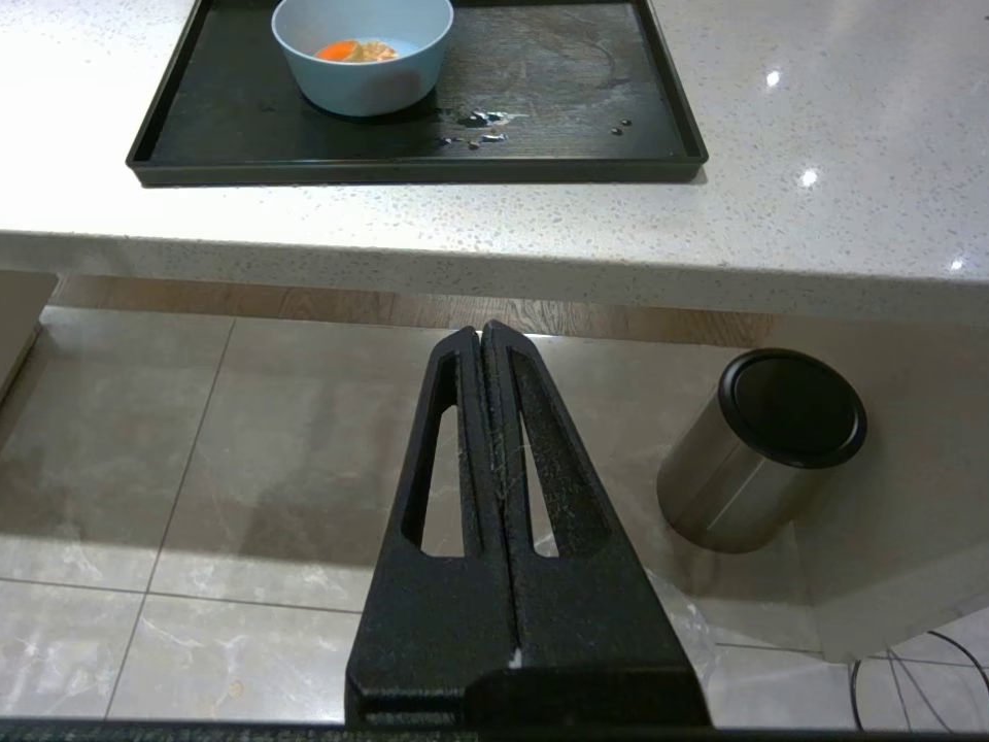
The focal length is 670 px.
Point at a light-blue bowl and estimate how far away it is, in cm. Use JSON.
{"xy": [355, 89], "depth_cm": 43.2}
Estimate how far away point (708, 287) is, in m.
0.401
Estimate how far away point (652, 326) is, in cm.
147.7
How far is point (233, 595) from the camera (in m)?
1.131
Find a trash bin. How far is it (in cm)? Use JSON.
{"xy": [777, 431], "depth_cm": 95.8}
